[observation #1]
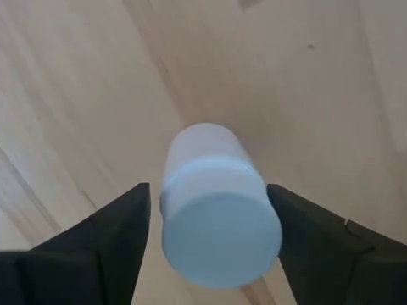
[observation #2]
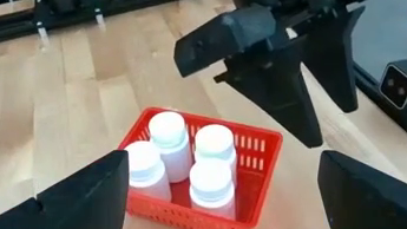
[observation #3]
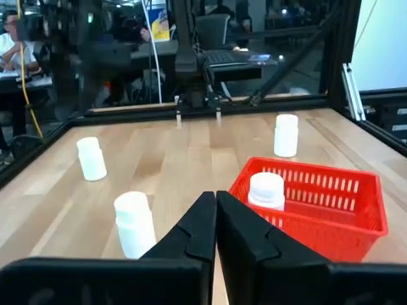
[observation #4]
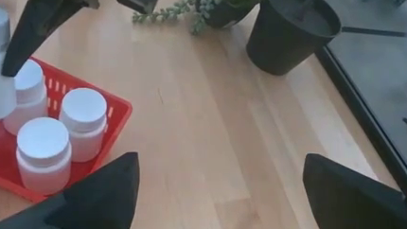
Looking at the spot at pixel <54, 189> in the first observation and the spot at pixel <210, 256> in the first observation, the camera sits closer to the spot at pixel <210, 256> in the first observation.
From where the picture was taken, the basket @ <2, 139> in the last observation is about 27.5 cm away.
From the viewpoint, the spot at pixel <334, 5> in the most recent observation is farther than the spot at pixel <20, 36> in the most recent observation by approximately 257.0 cm.
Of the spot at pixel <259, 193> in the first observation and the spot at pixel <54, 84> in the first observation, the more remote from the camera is the spot at pixel <54, 84> in the first observation.
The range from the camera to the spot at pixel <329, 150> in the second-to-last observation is 53.9 cm.
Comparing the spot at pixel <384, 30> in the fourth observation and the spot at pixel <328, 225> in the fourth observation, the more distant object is the spot at pixel <384, 30> in the fourth observation.
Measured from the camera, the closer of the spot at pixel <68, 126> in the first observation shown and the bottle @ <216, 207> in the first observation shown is the bottle @ <216, 207> in the first observation shown.
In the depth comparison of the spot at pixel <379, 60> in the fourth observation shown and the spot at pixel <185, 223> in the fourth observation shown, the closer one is the spot at pixel <185, 223> in the fourth observation shown.
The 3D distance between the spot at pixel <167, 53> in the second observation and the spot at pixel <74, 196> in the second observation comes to 56.0 cm.
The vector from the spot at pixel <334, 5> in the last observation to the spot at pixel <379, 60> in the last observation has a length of 65.2 cm.
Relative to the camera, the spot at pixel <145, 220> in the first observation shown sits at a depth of 9.1 cm.
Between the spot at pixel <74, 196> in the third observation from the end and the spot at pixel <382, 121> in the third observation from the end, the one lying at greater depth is the spot at pixel <382, 121> in the third observation from the end.
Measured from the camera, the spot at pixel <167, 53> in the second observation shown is 62.2 cm away.
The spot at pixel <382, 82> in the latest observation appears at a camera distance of 228.5 cm.
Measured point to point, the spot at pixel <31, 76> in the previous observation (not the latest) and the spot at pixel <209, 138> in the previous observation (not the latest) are 210.2 cm apart.
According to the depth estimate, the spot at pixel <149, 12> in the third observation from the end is 73.7 cm from the camera.
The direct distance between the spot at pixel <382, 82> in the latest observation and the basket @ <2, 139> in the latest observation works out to 252.3 cm.
